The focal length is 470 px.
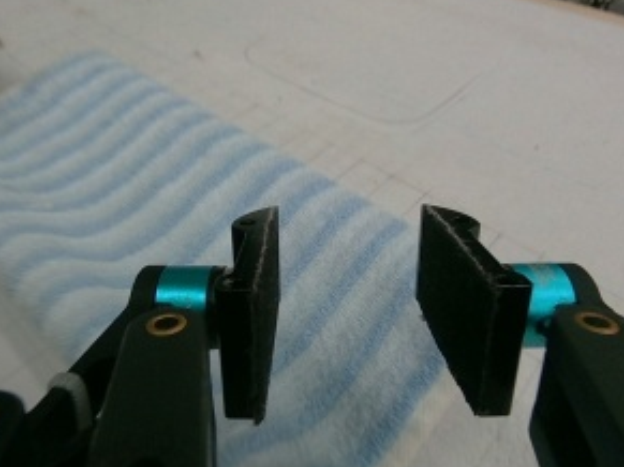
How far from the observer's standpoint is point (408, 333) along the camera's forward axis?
0.168 metres

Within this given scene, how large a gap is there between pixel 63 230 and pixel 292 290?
0.112m

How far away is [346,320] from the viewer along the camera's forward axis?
170 mm

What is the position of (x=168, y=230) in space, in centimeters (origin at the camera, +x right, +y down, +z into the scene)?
(-6.5, -0.1, 20.8)

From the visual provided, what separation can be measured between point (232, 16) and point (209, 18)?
19mm

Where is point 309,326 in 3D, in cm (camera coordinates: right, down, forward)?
(-0.1, 3.4, 16.8)

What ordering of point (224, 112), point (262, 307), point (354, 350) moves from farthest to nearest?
point (224, 112)
point (354, 350)
point (262, 307)

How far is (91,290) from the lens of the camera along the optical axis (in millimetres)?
185

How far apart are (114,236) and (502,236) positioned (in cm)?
17.3

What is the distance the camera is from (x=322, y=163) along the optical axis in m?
0.240

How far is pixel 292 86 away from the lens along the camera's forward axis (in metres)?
0.291

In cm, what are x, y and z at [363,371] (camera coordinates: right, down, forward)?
(1.7, 4.7, 15.8)

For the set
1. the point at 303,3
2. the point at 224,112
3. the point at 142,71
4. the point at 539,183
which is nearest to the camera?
the point at 539,183

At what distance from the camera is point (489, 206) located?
0.724 feet

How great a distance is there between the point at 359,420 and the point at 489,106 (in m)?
0.209

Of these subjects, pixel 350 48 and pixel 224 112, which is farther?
pixel 350 48

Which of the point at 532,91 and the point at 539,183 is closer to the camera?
the point at 539,183

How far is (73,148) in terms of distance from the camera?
248 millimetres

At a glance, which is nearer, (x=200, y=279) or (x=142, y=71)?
(x=200, y=279)

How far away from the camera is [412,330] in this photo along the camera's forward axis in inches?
6.65

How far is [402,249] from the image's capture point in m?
0.192

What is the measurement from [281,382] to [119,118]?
0.190 meters
